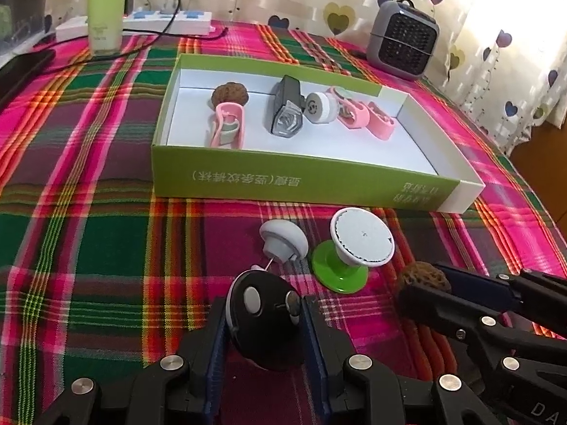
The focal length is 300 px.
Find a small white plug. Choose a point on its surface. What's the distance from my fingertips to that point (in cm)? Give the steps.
Where the fingertips would meet: at (263, 307), depth ≈ 13.1 cm
Small white plug: at (281, 241), depth ≈ 14.0 cm
Ahead = object depth - fingertip depth = 14.0 - 13.1 = 0.9 cm
Right of the fingertips ≈ 0.9 cm
Down from the fingertips ≈ -2.9 cm
Total distance = sqrt(ahead^2 + right^2 + down^2) = sqrt(0.9^2 + 0.9^2 + (-2.9)^2) = 3.2 cm
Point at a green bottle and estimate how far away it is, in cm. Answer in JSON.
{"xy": [106, 17], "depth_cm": 25.2}
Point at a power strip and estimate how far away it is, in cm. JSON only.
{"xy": [162, 20], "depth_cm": 34.4}
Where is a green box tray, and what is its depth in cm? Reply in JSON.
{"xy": [293, 185], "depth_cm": 16.8}
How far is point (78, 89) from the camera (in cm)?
22.8
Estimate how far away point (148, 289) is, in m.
0.131
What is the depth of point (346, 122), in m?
0.257
